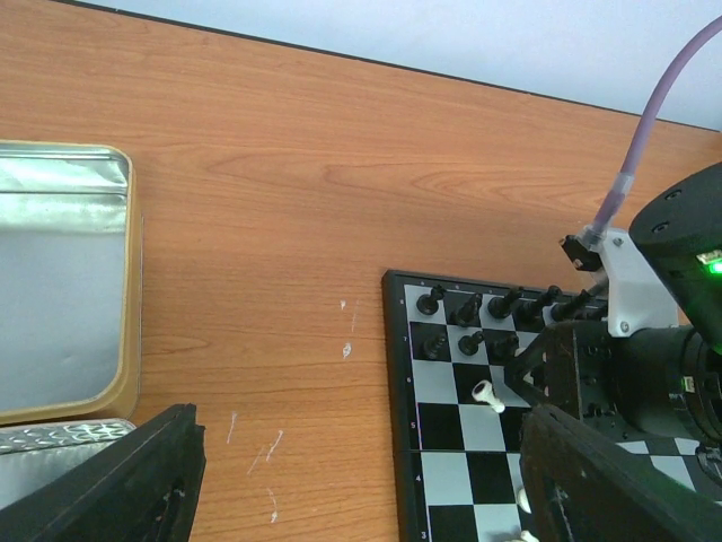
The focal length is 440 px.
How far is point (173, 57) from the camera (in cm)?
45.5
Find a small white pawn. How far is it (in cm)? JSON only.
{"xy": [482, 392], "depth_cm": 32.5}
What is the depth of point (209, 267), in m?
0.339
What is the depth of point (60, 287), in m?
0.300
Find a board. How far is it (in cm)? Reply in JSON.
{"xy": [457, 456], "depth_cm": 29.6}
